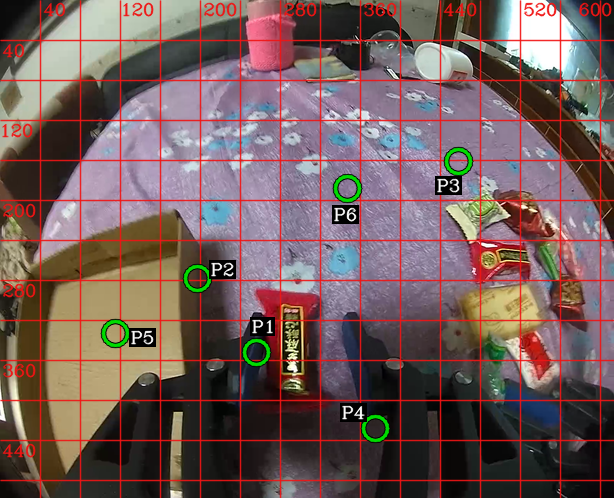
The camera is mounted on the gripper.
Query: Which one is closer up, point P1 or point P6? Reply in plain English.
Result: That's point P1.
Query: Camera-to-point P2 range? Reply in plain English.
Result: It's 131 millimeters away.
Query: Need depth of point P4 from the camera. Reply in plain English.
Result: Point P4 sits about 99 millimeters away.
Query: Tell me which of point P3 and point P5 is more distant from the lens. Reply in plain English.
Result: Point P3 is further.
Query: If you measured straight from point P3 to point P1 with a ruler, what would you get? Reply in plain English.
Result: ~249 millimeters
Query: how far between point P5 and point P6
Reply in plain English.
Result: Roughly 204 millimeters.
